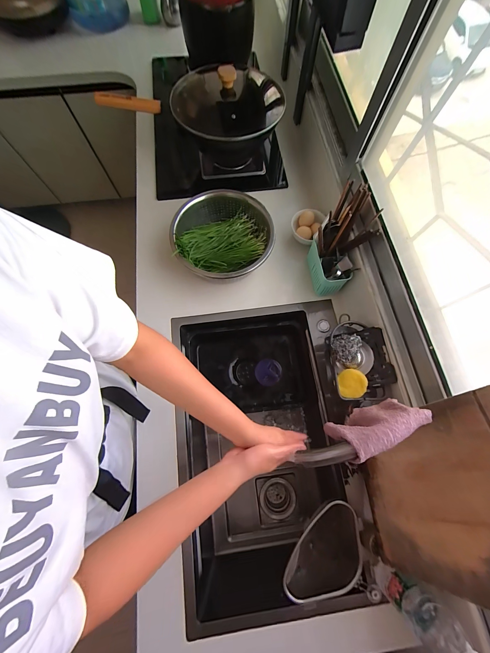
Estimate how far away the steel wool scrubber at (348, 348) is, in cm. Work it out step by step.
Edge pixels: (346, 333), (346, 366)
Actual size ≈ 6.8 cm
Apparent size = 366 - 333 = 33 px
Focal length ≈ 250 px
Depth = focal length × actual size / apparent size = 250 × 6.8 / 33 = 51.5 cm
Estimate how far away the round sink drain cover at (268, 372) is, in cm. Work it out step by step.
Edge pixels: (268, 358), (268, 386)
Actual size ≈ 8.8 cm
Apparent size = 386 - 358 = 28 px
Depth = focal length × actual size / apparent size = 250 × 8.8 / 28 = 78.6 cm
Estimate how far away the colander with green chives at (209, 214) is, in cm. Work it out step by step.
Edge pixels: (169, 234), (275, 234)
Actual size ≈ 29.6 cm
Apparent size = 275 - 169 = 106 px
Depth = focal length × actual size / apparent size = 250 × 29.6 / 106 = 69.8 cm
